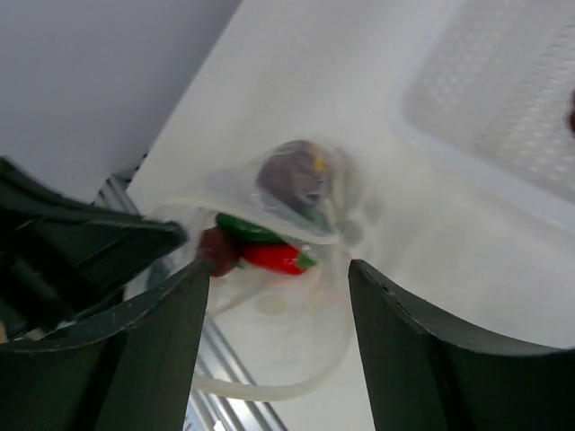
(1) whats the distance gripper tips -> the bag at [269, 359]
Solution: About 29.1 cm straight-line.
(2) whats the distance gripper tips -> the chili at [274, 259]
Solution: About 24.9 cm straight-line.
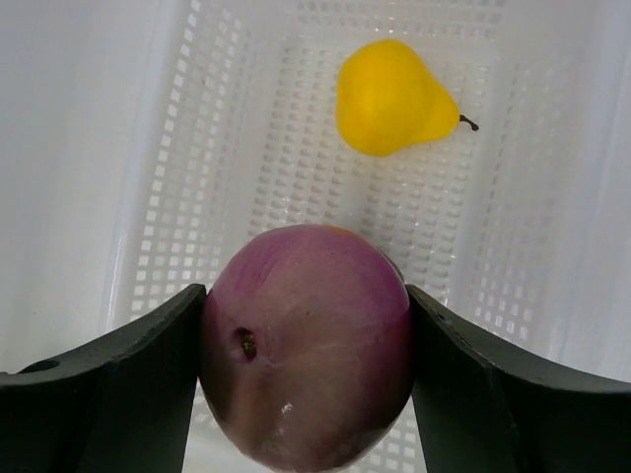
(3) whats the distance gripper tips -> the yellow pear at [389, 99]
Solution: About 15.3 cm straight-line.
(4) whats the distance gripper tips -> the pinkish onion at [306, 345]
Solution: About 4.8 cm straight-line.
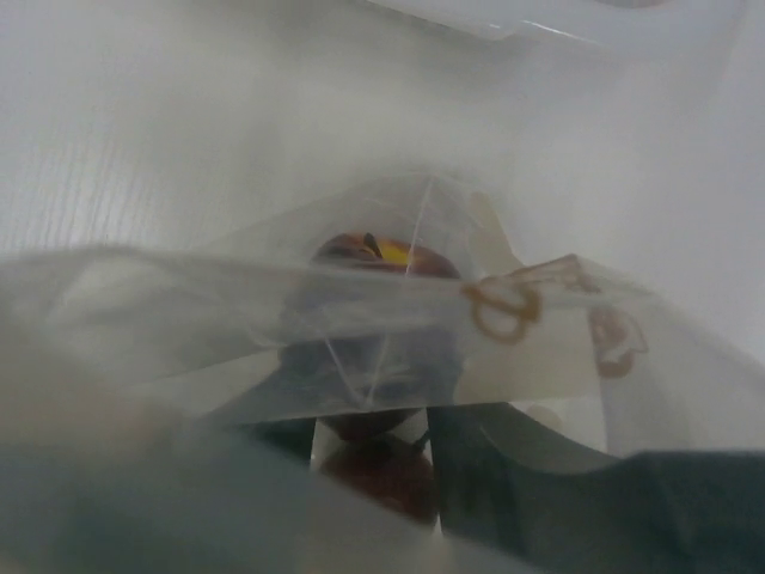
(5) whats the distance gripper tips -> the zip-top bag at [179, 311]
Solution: About 12.1 cm straight-line.
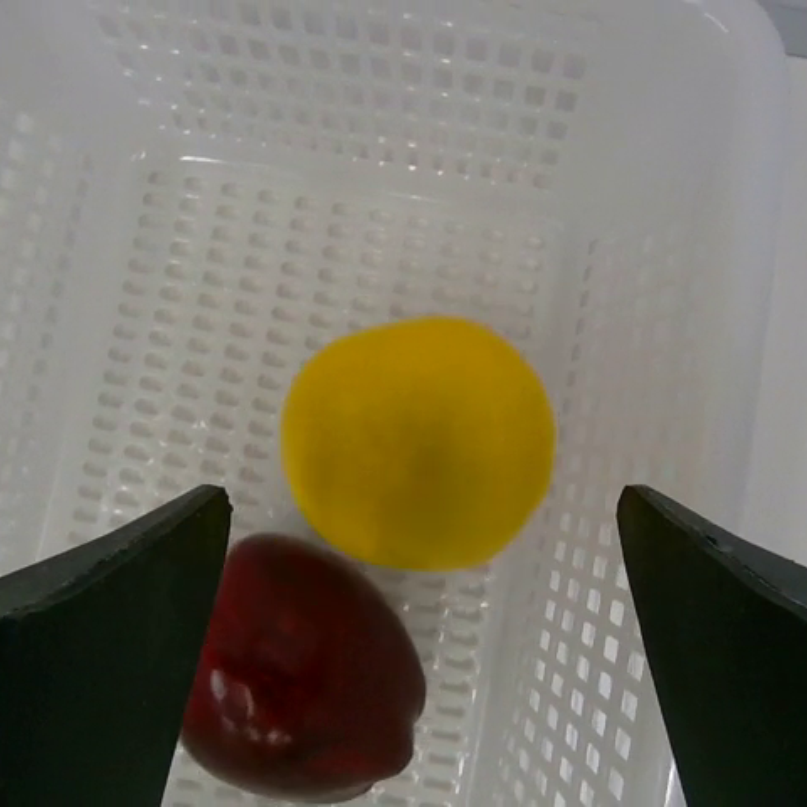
(6) whats the distance gripper tips -> the dark red apple at [306, 690]
Solution: About 7.8 cm straight-line.
